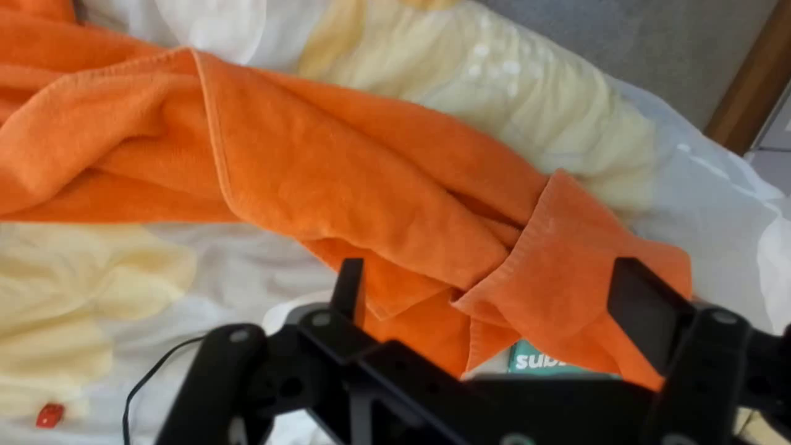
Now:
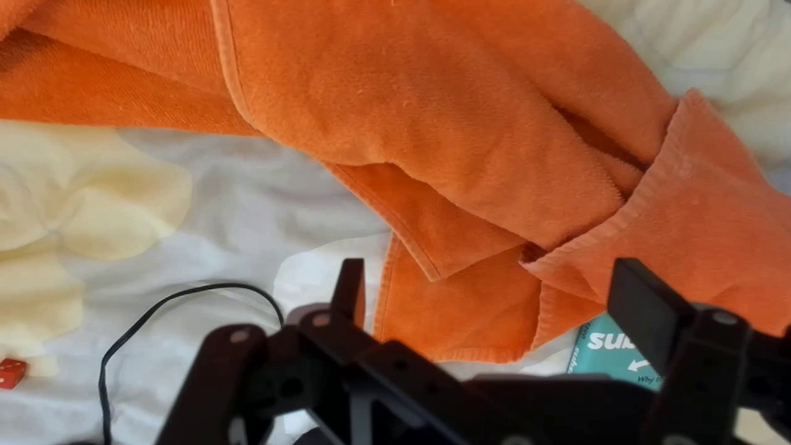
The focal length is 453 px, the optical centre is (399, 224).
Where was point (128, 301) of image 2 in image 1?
[147, 350]
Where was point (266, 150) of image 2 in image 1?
[251, 230]
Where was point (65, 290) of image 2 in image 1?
[99, 345]
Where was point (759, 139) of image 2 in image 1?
[622, 198]
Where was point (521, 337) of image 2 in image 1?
[459, 361]
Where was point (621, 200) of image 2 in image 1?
[507, 252]
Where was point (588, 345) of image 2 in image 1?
[516, 365]
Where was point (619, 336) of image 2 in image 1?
[539, 357]
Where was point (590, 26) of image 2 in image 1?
[472, 135]
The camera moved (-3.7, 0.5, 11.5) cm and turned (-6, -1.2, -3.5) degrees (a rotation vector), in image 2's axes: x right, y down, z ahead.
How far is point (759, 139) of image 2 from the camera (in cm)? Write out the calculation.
Match in image 1: (622, 198)
Lens distortion: small
Without the rotation = (622, 198) rotated by (6, 1.2, 3.5) degrees = (639, 164)
Parallax in x = 639 - 759 = -120 px
Pixels from centre = 639 - 399 = 240 px
Depth = (focal length · move right - pixels from centre · move ahead) / parallax = (453 · (-3.7) - 240 · 11.5) / (-120) = (-1676.1 - 2760) / (-120) = -4436.1 / (-120) = 37.0 cm
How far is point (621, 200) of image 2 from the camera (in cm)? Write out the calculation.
Match in image 1: (507, 252)
Lens distortion: small
Without the rotation = (507, 252) rotated by (6, 1.2, 3.5) degrees = (516, 211)
Parallax in x = 516 - 621 = -105 px
Pixels from centre = 516 - 399 = 117 px
Depth = (focal length · move right - pixels from centre · move ahead) / parallax = (453 · (-3.7) - 117 · 11.5) / (-105) = (-1676.1 - 1345.5) / (-105) = -3021.6 / (-105) = 28.8 cm
